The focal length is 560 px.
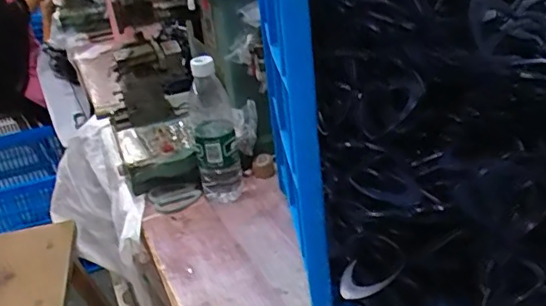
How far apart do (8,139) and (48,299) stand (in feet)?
3.72

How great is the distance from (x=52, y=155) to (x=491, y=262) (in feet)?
6.63

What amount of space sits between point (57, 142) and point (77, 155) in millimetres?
984

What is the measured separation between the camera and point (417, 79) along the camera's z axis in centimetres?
49.4

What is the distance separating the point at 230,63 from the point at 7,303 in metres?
0.68

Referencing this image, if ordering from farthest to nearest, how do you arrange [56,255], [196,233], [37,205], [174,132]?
[37,205] → [56,255] → [174,132] → [196,233]

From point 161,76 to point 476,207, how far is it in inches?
30.53

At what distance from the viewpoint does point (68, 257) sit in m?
1.24

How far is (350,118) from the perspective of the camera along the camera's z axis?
0.57m

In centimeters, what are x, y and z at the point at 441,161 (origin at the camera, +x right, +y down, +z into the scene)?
(14.9, 0.8, 49.4)

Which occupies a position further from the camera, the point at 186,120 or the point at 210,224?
the point at 186,120

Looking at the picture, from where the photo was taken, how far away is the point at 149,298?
940 millimetres

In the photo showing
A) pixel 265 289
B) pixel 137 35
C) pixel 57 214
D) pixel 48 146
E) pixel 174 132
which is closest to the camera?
pixel 265 289

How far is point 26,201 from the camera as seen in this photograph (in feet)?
5.99

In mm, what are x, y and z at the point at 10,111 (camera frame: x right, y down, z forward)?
(-982, -154, 2083)

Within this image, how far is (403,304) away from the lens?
1.888 ft

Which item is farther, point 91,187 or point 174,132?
point 91,187

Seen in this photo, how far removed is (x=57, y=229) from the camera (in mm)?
1249

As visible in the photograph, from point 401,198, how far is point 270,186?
1.483 ft

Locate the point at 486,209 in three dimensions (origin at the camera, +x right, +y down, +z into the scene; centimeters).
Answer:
(17.5, 4.7, 45.6)

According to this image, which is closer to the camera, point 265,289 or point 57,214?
point 265,289

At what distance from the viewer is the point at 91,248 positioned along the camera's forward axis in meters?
1.35

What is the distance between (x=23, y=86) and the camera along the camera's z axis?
76.87 inches
